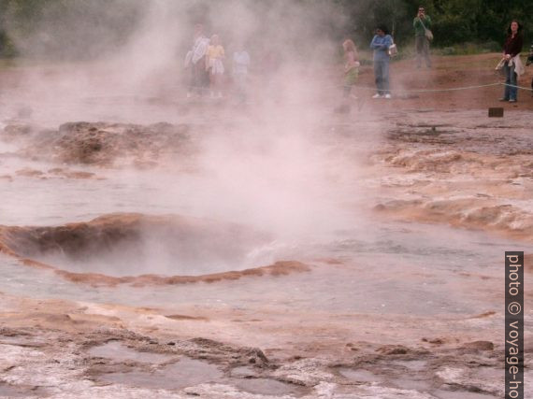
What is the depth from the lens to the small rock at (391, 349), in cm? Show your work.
Edges: (376, 350), (409, 349)
Physical size across the view ≈ 13.1 cm
Apparent size = √((409 - 376)² + (350 - 349)²) = 33 px
Focal length ≈ 1000 px
Distance = focal length × physical size / apparent size = 1000 × 13.1 / 33 = 397.0 cm
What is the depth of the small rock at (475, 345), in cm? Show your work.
Edges: (462, 346), (494, 345)
Physical size across the view ≈ 12.8 cm
Apparent size = √((494 - 462)² + (346 - 345)²) = 32 px
Distance = focal length × physical size / apparent size = 1000 × 12.8 / 32 = 400.0 cm
